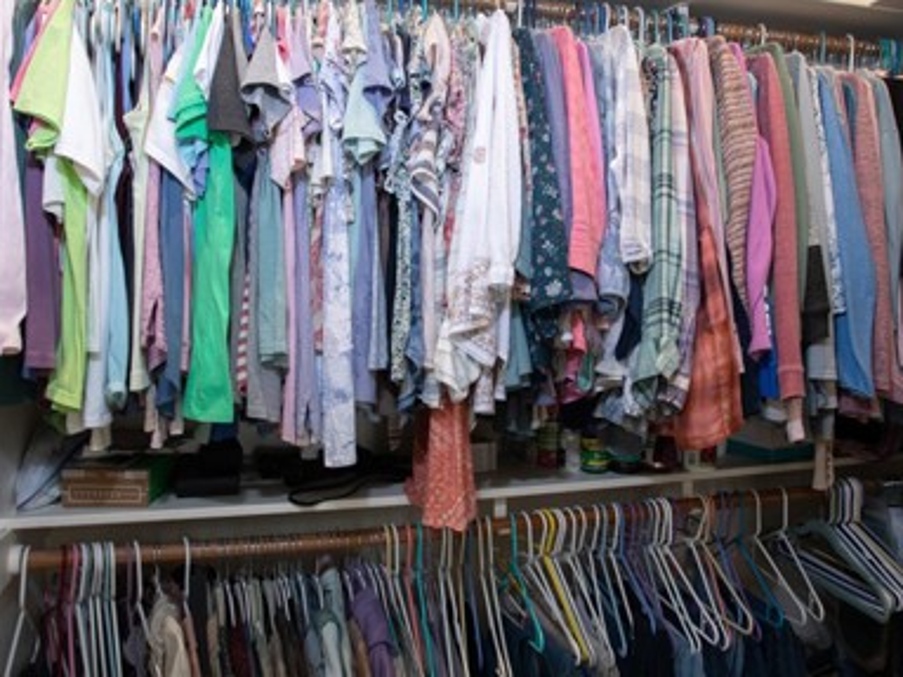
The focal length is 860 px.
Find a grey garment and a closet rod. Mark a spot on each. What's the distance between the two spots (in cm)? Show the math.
Grey garment: at (814, 234), depth ≈ 159.7 cm
Closet rod: at (574, 10), depth ≈ 172.0 cm
Difference in the image plane ≈ 62.6 cm
Depth difference = 172.0 − 159.7 = 12.3 cm
Distance = √(difference in the image plane² + depth difference²) = √(62.6² + 12.3²) = 63.8 cm
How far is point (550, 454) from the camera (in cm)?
186.5
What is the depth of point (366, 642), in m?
1.549
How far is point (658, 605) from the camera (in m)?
1.710
